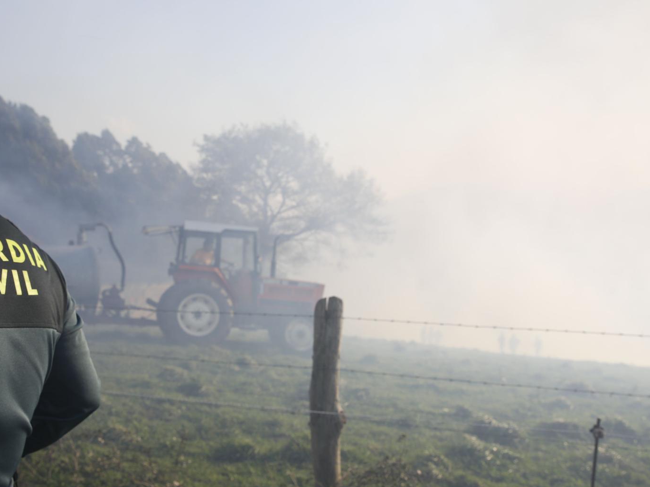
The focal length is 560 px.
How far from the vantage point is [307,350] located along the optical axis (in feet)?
47.4

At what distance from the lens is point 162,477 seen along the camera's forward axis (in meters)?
4.68

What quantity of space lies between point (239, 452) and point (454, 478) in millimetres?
2339

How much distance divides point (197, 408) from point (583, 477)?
4.96 metres

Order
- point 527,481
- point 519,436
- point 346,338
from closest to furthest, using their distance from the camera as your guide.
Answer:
point 527,481, point 519,436, point 346,338

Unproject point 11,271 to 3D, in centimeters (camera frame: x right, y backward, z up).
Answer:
(-90, -151, -8)

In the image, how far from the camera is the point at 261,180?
98.2 feet

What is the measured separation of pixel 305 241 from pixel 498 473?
79.0ft

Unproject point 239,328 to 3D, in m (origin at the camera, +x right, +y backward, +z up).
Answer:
(-2.25, -14.23, -2.22)

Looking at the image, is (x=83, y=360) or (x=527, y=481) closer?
(x=83, y=360)

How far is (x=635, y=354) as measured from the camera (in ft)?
148

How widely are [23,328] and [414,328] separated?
39.0m

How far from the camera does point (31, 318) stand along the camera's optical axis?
5.01ft

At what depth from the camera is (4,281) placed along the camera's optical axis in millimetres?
1464

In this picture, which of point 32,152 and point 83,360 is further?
point 32,152

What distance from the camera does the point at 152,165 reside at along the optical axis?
110 ft

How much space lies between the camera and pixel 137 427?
6.48 m

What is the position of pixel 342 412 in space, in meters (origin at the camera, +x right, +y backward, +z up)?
(0.14, -4.49, -1.38)

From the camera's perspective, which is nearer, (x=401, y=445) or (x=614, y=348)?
(x=401, y=445)

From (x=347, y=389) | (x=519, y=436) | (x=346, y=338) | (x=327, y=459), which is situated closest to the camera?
(x=327, y=459)

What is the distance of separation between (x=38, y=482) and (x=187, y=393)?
175 inches

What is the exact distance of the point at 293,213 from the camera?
29.7 m

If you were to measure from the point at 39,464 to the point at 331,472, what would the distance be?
2.53 metres
